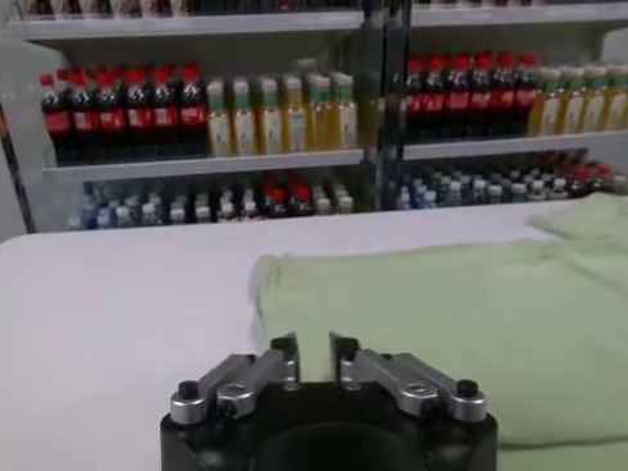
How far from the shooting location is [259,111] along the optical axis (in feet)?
3.88

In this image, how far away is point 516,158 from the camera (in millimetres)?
1580

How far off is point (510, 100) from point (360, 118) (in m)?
0.46

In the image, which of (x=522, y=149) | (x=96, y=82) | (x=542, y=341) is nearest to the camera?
(x=542, y=341)

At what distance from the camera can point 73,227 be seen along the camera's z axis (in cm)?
117.7

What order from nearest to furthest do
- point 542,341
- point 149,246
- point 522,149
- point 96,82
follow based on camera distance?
point 542,341
point 149,246
point 96,82
point 522,149

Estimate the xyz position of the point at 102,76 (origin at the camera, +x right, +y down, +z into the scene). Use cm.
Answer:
(-55.9, -42.1, 107.9)

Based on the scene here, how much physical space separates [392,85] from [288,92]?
0.926 ft

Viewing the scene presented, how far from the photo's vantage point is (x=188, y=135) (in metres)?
1.15

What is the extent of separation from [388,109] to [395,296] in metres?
0.84

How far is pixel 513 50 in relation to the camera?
1544mm

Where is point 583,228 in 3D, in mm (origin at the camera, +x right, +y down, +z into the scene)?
(315, -8, 505)

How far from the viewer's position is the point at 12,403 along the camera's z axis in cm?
25.8

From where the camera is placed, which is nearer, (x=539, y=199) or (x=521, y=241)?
(x=521, y=241)

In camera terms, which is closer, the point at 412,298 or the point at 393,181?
the point at 412,298

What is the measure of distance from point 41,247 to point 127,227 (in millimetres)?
769

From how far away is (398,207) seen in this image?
1.22 metres

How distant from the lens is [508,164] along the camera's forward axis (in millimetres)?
1590

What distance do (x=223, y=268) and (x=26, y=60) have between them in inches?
39.92

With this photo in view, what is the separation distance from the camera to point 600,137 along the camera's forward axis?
133.0cm

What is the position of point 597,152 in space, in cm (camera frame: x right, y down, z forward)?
(111.3, -32.3, 169.8)

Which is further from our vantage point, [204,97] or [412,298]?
[204,97]

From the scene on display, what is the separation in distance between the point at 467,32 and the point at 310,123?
69.5 cm
